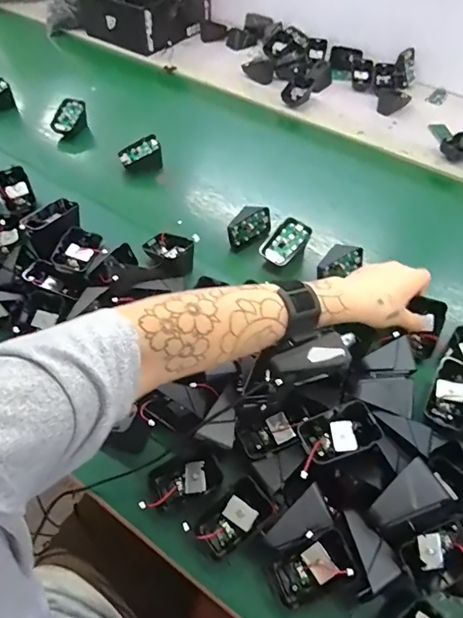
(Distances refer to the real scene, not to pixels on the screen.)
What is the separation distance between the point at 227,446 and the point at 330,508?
0.361 feet

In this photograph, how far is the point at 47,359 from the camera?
252 mm

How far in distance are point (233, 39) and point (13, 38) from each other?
627 millimetres

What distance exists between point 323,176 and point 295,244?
1.095 feet

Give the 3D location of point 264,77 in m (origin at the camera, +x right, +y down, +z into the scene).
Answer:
(0.070, -0.485, 0.931)

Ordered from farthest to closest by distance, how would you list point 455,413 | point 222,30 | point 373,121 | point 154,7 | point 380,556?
point 222,30 → point 154,7 → point 373,121 → point 455,413 → point 380,556

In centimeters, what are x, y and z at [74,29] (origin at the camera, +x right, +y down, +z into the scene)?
(-37.3, -66.2, 107.2)

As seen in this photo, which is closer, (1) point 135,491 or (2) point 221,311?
(2) point 221,311

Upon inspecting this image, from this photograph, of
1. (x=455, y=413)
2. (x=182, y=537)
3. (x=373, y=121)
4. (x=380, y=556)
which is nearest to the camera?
(x=380, y=556)

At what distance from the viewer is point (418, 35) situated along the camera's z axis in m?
0.885

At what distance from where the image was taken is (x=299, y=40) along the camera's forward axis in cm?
100.4

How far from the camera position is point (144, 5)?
36.89 inches

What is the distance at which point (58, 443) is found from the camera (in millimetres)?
250

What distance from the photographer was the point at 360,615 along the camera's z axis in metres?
0.346

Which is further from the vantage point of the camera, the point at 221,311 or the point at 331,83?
the point at 331,83

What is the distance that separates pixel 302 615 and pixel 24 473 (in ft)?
0.888

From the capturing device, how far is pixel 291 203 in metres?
0.892

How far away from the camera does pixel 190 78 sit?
0.948 meters

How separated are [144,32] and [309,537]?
103.1cm

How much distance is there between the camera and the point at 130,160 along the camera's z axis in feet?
2.356

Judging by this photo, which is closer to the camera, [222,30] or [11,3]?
[222,30]

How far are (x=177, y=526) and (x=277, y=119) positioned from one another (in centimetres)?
77.3

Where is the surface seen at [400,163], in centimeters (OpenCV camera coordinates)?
(30.4, -25.9, 78.2)
